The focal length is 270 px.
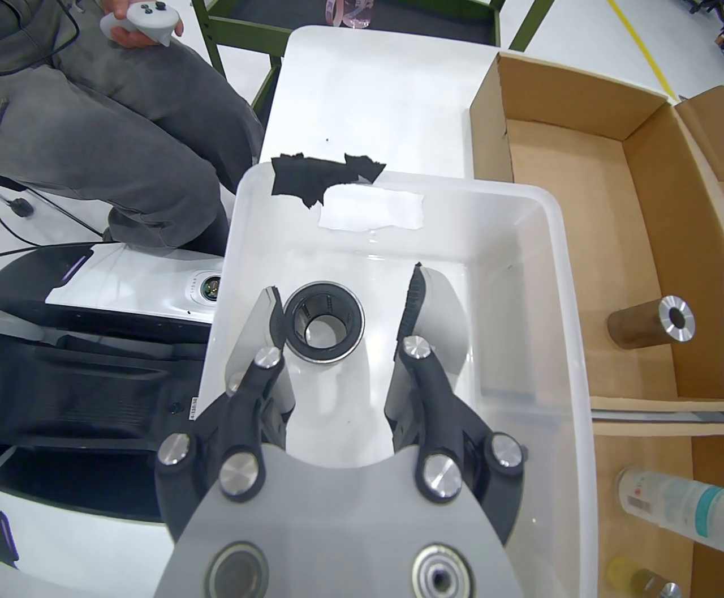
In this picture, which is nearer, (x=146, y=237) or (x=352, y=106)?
(x=352, y=106)

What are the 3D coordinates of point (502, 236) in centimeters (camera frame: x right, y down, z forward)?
(11.4, -3.9, 20.6)

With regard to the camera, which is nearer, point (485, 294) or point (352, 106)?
point (485, 294)

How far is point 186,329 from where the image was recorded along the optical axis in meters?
0.473

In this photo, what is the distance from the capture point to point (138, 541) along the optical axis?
39.0 centimetres

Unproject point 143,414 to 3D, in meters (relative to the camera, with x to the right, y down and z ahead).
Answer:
(-0.391, 0.235, 0.479)

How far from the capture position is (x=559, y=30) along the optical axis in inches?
56.51

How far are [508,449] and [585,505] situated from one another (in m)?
0.109

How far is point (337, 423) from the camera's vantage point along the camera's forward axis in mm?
214

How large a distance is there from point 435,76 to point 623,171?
10.13 inches

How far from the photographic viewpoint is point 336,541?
0.048 m

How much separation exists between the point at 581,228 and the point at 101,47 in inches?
27.89

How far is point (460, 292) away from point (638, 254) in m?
0.210

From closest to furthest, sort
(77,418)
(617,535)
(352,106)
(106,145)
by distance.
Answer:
(617,535) < (352,106) < (106,145) < (77,418)

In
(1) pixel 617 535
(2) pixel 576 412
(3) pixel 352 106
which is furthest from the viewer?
(3) pixel 352 106

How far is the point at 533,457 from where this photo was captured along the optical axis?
0.154 metres

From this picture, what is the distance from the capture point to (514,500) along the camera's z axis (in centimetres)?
5.9

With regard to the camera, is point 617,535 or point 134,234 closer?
point 617,535

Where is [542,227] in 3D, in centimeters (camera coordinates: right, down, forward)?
(12.0, -3.8, 16.9)

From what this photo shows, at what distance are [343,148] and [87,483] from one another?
0.658 metres

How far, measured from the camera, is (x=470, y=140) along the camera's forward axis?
1.004 feet

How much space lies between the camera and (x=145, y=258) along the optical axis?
48.8 cm

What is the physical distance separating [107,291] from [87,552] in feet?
1.384
